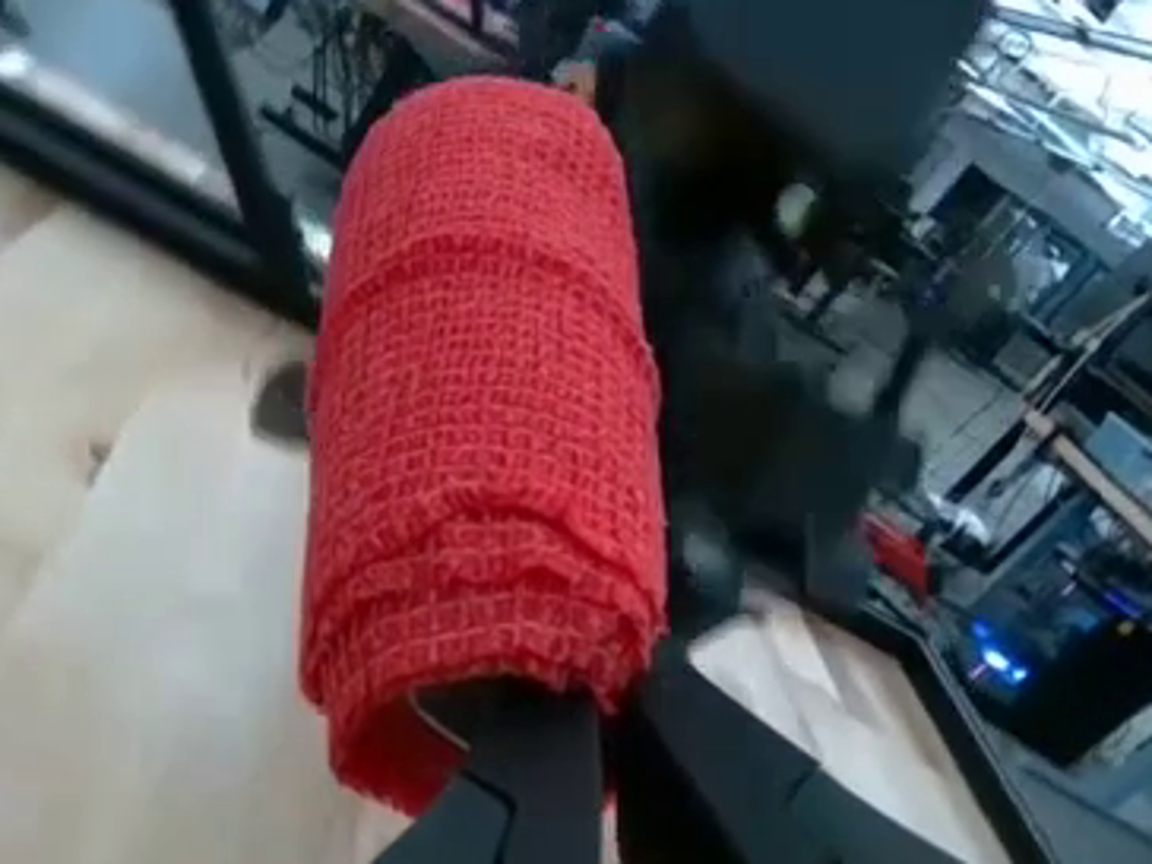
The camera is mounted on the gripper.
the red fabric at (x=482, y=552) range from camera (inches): 3.9
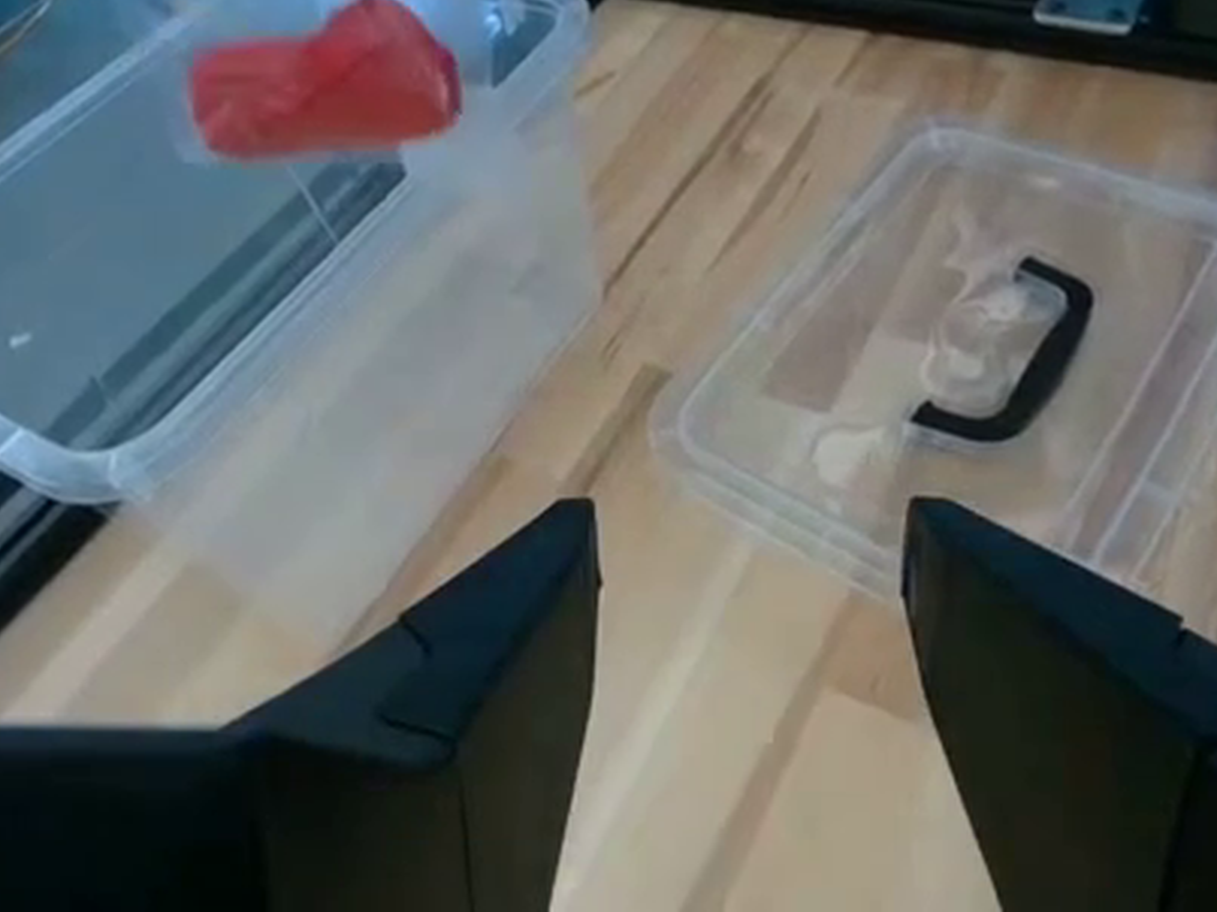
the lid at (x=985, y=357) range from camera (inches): 16.5
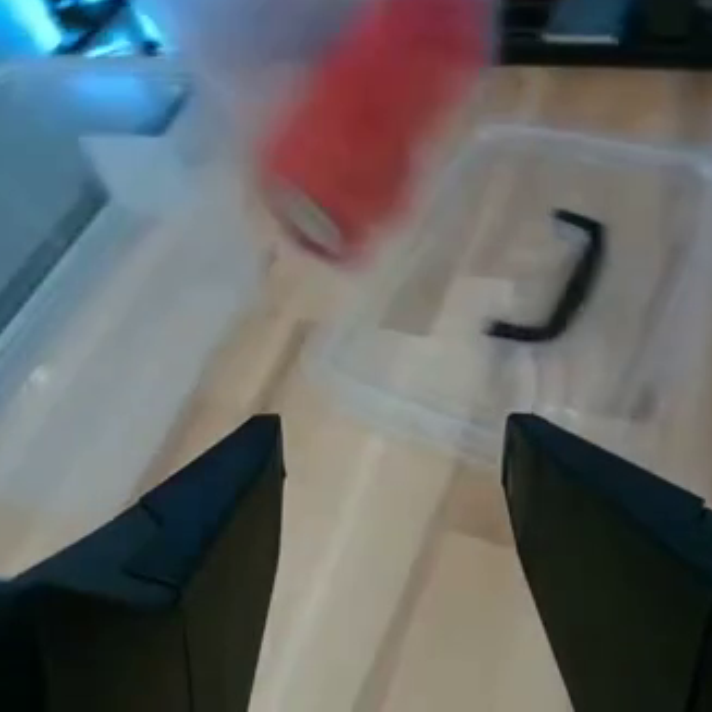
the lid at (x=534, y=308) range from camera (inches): 16.3
